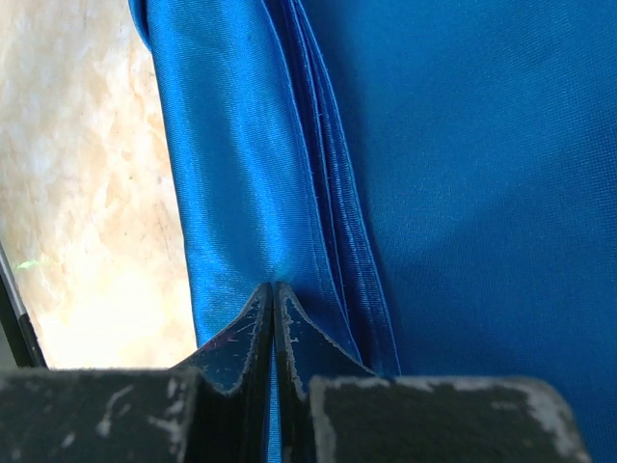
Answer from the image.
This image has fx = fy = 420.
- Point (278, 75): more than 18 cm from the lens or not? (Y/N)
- N
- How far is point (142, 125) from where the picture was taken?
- The camera is separated from point (142, 125) by 19.2 cm.
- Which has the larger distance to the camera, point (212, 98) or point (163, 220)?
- In this photo, of point (212, 98) and point (163, 220), the more distant one is point (163, 220).
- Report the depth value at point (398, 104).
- The distance between the lens and point (398, 104) is 12.0 cm.
